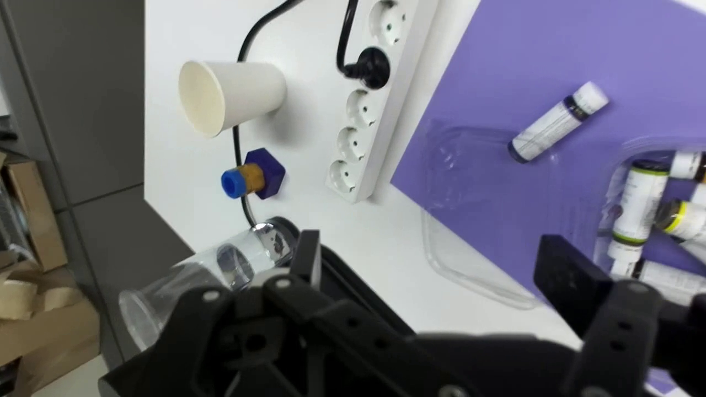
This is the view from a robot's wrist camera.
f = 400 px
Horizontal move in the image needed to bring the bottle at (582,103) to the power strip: left.
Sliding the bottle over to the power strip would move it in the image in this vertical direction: up.
